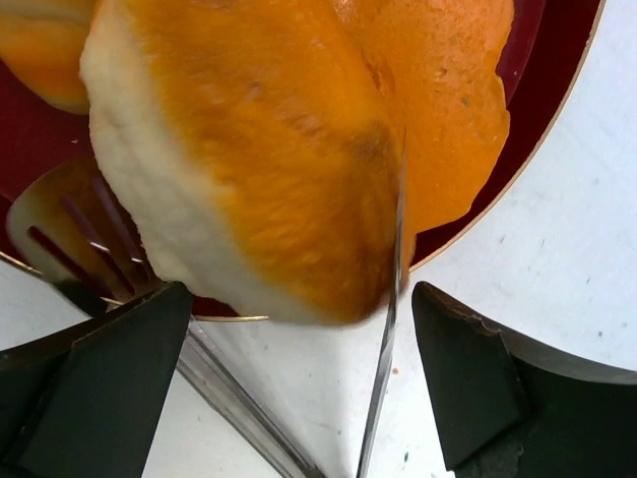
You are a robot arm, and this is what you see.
<question>distance from camera to pixel (x=134, y=177)? (Unit: inches) Just the number.</question>
<answer>4.4</answer>
<question>Distance, pixel (x=134, y=177) to pixel (x=169, y=22)? (Unit: inches) Just the number.</question>
<answer>1.6</answer>
<question>Of pixel (x=114, y=235) and pixel (x=169, y=22), which is a longer way from the camera?</question>
<answer>pixel (x=114, y=235)</answer>
<question>Of pixel (x=273, y=395) and pixel (x=82, y=60), which lies nearer to the camera?</question>
<answer>pixel (x=82, y=60)</answer>
<question>How far is pixel (x=301, y=142) from where the picture was taken? (Unit: inches) Just the number.</question>
<answer>4.4</answer>
<question>how far away is pixel (x=246, y=453) from the camera in this shot
(Unit: inches) Just the number.</question>
<answer>9.6</answer>
